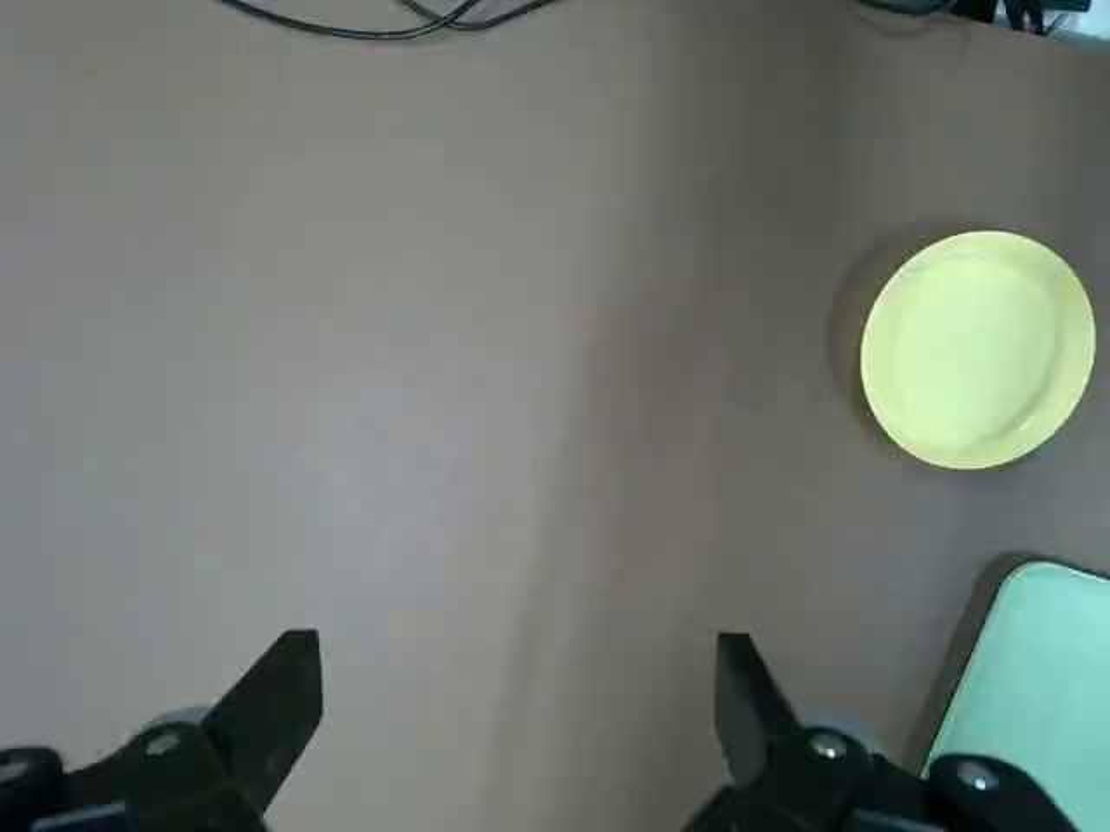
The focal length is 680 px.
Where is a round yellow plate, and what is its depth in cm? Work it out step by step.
Location: (977, 354)
Endpoints: (924, 457), (1032, 242)
Apparent span = √((1032 − 924)² + (457 − 242)²) = 241 px
Physical span ≈ 18.4 cm
Distance from the camera = focal length × physical span / apparent span = 680 × 18.4 / 241 = 51.9 cm
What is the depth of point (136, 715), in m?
0.57
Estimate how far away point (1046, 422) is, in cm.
54.0
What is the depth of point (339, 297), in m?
0.53
